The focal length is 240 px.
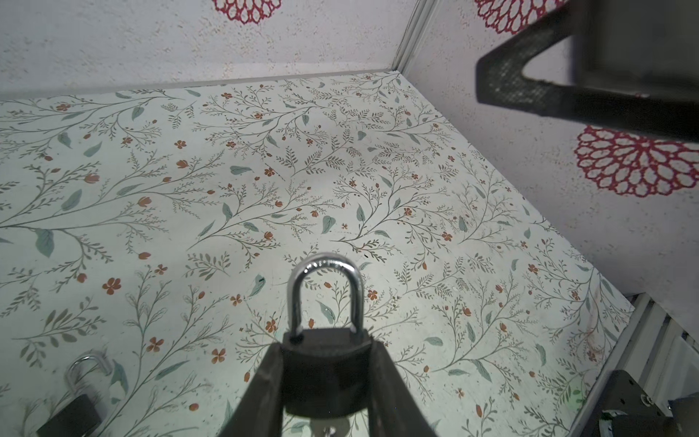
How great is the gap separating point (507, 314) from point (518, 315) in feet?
0.064

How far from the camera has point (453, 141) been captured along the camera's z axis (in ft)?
1.907

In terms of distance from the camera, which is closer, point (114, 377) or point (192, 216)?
point (114, 377)

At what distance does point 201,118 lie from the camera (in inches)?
16.79

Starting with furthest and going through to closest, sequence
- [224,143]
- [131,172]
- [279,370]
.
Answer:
1. [224,143]
2. [131,172]
3. [279,370]

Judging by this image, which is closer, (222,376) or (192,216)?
(222,376)

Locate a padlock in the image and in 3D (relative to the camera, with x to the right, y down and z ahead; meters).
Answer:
(325,374), at (-0.001, 0.051, 0.083)

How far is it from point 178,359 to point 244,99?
0.421 meters

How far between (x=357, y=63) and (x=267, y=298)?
64.3 centimetres

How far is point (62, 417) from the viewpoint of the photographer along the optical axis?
19.9cm

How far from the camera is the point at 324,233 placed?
36.2cm

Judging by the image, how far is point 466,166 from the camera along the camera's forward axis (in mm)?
539

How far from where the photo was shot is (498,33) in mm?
534

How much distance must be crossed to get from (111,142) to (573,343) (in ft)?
2.430

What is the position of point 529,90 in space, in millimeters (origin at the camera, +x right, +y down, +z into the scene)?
(77, -45, 93)

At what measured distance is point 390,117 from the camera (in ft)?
1.868

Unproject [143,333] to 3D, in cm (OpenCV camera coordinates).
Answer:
(-18.8, 11.2, 24.9)

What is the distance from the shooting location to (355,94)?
0.588 meters
